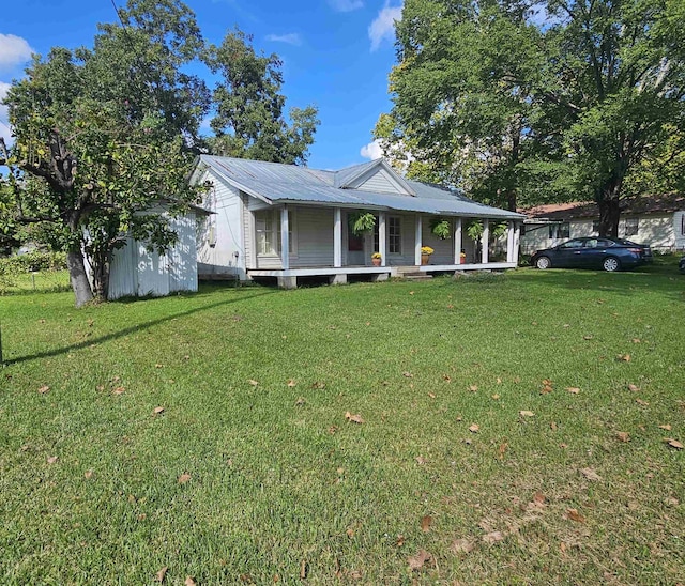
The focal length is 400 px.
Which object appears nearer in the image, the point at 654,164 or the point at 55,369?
the point at 55,369

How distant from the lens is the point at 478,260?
22.1m

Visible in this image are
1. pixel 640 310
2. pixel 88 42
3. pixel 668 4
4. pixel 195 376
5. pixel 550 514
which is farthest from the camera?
pixel 88 42

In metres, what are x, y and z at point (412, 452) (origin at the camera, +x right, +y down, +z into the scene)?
(0.51, 1.17, 2.93)

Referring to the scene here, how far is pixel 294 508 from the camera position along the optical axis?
2322mm

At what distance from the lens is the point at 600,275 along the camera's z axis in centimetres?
1416

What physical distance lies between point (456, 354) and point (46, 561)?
171 inches

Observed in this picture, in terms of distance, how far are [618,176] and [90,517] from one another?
24.0 m

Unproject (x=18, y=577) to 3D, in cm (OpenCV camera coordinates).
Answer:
(-148, 131, 184)

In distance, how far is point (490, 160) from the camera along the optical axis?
92.2ft

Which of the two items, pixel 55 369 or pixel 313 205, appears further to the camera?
pixel 313 205

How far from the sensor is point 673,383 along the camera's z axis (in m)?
4.03

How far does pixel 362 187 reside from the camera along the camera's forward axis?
17.5m

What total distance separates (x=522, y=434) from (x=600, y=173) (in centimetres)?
1907

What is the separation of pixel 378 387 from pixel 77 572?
109 inches

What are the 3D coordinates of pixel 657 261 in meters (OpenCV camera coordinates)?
(16.86, -1.69, 21.52)

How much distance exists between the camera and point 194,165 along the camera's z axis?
676 inches

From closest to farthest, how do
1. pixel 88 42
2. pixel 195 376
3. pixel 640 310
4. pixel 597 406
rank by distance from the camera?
pixel 597 406, pixel 195 376, pixel 640 310, pixel 88 42

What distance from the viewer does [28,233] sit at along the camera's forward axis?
349 inches

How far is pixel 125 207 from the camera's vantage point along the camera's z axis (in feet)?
28.4

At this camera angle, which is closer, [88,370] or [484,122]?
[88,370]

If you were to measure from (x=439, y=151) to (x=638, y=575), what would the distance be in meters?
23.9

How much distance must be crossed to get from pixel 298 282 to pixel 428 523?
40.8ft
